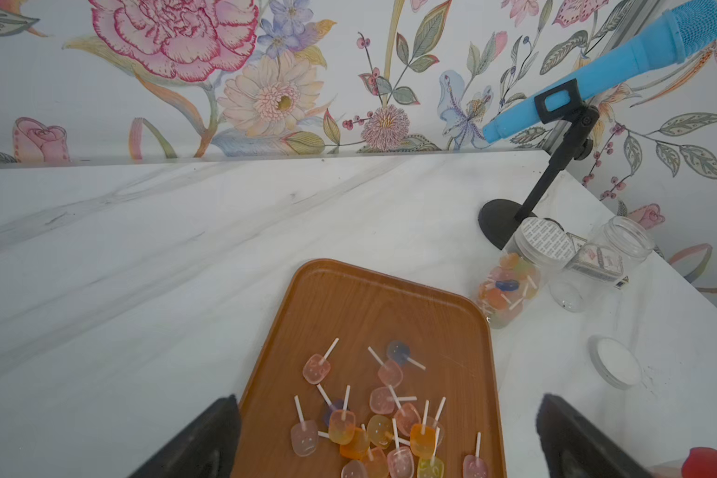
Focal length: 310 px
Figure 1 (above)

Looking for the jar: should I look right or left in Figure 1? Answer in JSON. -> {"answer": "right"}
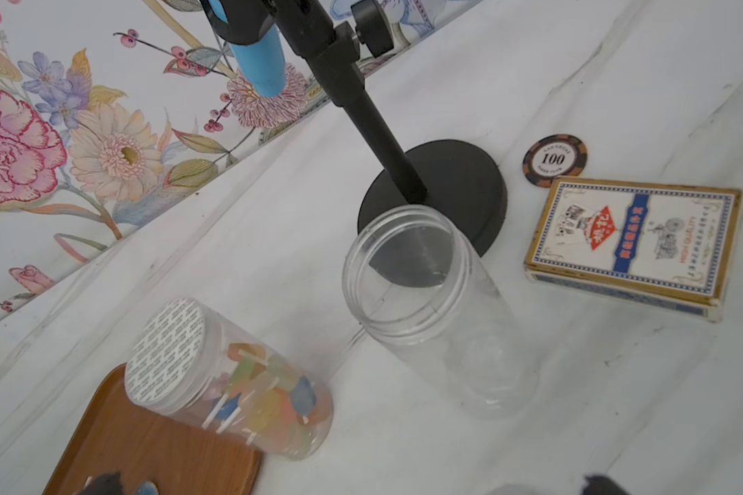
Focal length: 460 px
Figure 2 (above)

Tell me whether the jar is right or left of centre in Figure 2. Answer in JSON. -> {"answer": "left"}
